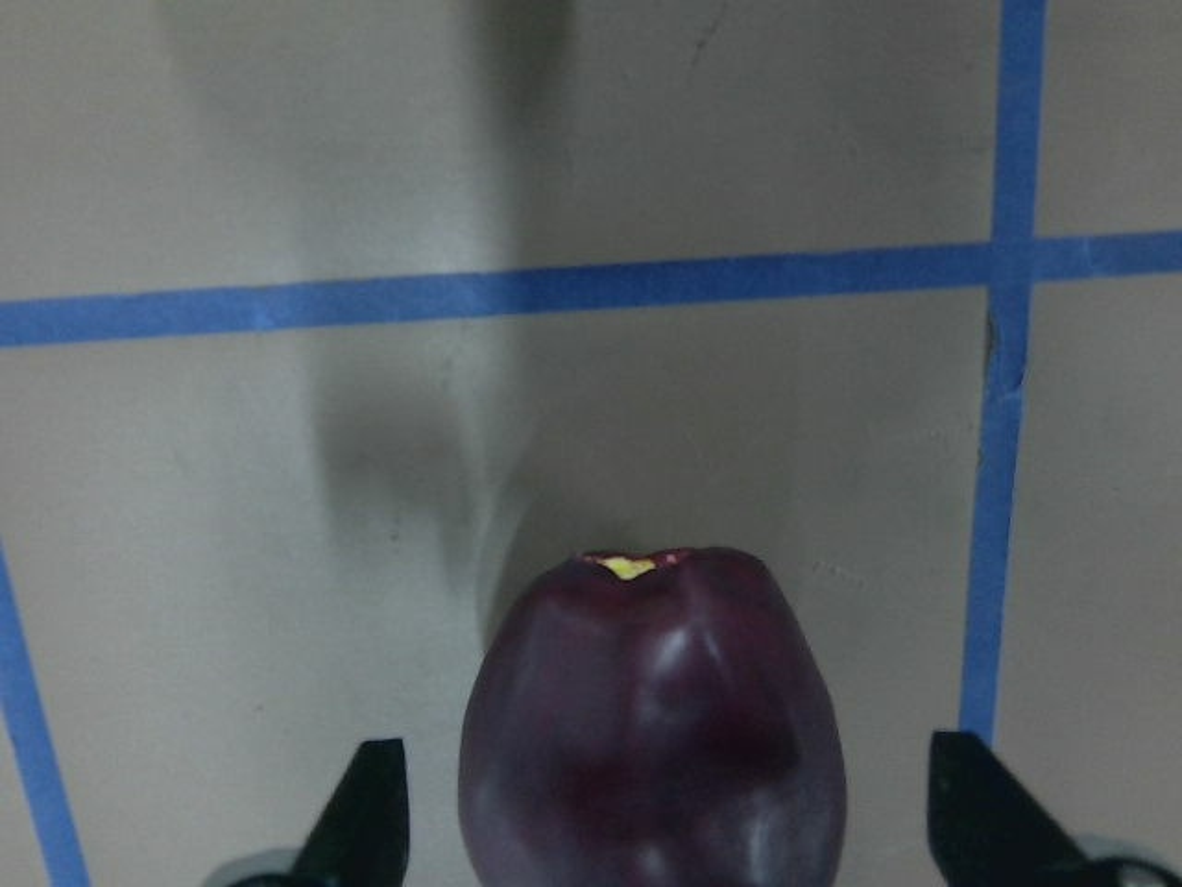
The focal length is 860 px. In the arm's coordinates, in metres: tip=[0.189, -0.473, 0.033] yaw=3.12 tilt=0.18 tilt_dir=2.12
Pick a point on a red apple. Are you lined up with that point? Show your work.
Red apple: at (651, 743)
Spot straight below the gripper: (662, 754)
Error right in the image ≈ -0.002 m
Error up in the image ≈ 0.003 m
Image right, in the arm's axes = (cos(yaw), sin(yaw)) = (cos(3.12), sin(3.12)) = (-1.000, 0.022)
Image up, in the arm's axes = (-sin(yaw), cos(yaw)) = (-0.022, -1.000)
Move = error right × image right + error up × image up = -0.002 × (-1.000, 0.022) + 0.003 × (-0.022, -1.000) = (0.002, -0.003) m
Target = tip + move = (0.189, -0.473) + (0.002, -0.003) = (0.191, -0.476) m
Distance to move = √(0.002² + (-0.003)²) = 0.004 m
Lined up (within 0.02 m)? 0.004 < 0.02, so yes
